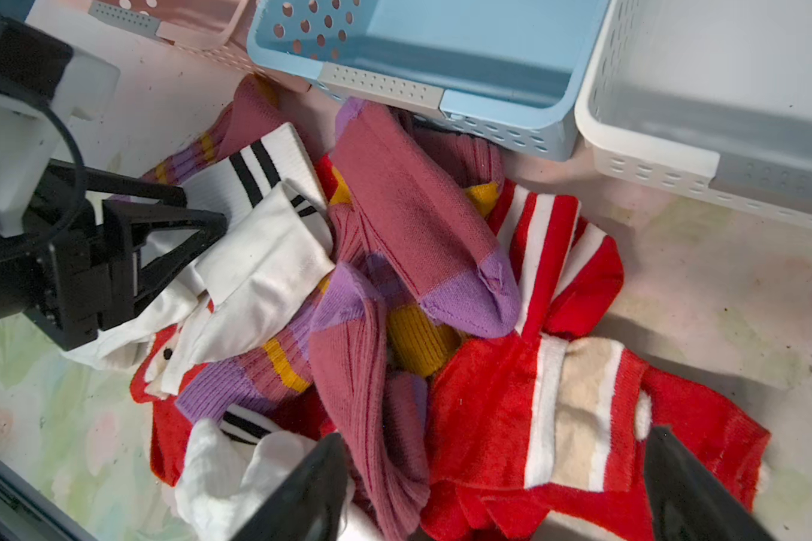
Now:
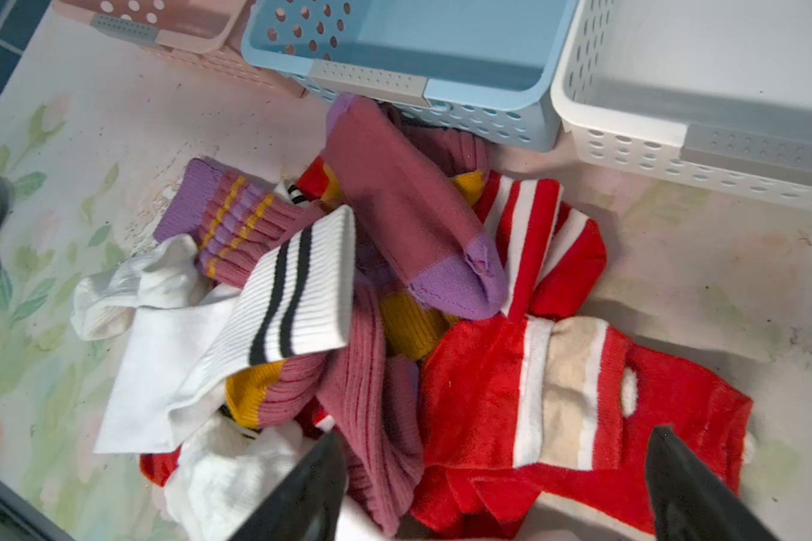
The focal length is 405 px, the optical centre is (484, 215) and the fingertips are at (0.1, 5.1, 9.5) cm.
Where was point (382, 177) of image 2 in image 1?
[394, 186]
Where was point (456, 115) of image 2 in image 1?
[471, 123]
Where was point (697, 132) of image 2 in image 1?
[730, 163]
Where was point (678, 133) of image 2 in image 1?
[710, 162]
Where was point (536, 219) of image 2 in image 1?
[553, 236]
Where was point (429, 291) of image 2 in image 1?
[441, 308]
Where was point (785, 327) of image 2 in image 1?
[805, 355]
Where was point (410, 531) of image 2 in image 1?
out of view
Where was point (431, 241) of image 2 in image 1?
[444, 256]
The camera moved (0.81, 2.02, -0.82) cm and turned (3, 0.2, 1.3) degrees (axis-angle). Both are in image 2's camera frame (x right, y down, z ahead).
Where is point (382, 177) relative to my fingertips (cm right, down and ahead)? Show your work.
Match in image 1: (394, 186)
Lens distortion: small
Corrected for the turn = (394, 186) rotated by (-3, -0.2, -1.3) degrees = (392, 209)
Parallax in y = 209 − 177 = 32 px
Pixels from centre = 209 − 215 = -6 px
Depth = (focal length × move down − pixels from centre × move ahead) / parallax = (405 × 2.02 − (-6) × (-0.82)) / 32 = (818.1 − 4.92) / 32 = 813.18 / 32 = 25.4 cm
Right of the camera ≈ -6.4 cm
Down from the camera ≈ -2.2 cm
Offset = (right, down, depth) − fingertips = (-6.4, -2.2, 25.4) − (0.1, 5.1, 9.5) = (-6.5, -7.3, 15.9) cm
Between the fingers? no
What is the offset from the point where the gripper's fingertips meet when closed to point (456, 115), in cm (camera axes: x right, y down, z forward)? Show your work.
Match in image 1: (471, 123)
Lens distortion: small
Corrected for the turn = (471, 123) rotated by (-3, -0.2, -1.3) degrees = (468, 145)
Parallax in y = 145 − 115 = 30 px
Pixels from centre = 145 − 215 = -70 px
Depth = (focal length × move down − pixels from centre × move ahead) / parallax = (405 × 2.02 − (-70) × (-0.82)) / 30 = (818.1 − 57.4) / 30 = 760.7 / 30 = 25.4 cm
Right of the camera ≈ -1.7 cm
Down from the camera ≈ -5.8 cm
Offset = (right, down, depth) − fingertips = (-1.7, -5.8, 25.4) − (0.1, 5.1, 9.5) = (-1.8, -10.9, 15.9) cm
Between the fingers? no
